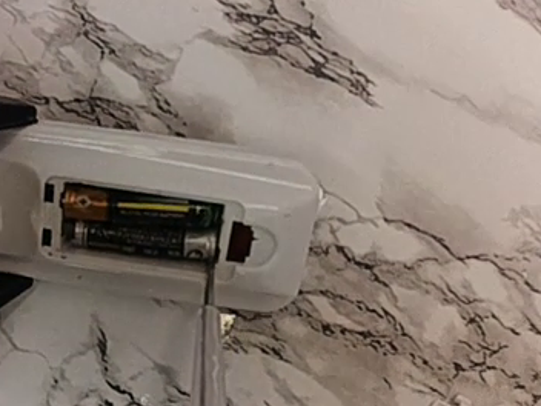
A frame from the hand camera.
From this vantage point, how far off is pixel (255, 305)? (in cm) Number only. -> 15.6
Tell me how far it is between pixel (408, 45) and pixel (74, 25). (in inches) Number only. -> 5.5
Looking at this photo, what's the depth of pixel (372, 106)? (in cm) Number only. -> 20.7
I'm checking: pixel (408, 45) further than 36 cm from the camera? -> no
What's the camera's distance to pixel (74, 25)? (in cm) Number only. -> 19.3
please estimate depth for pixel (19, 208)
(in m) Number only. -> 0.138
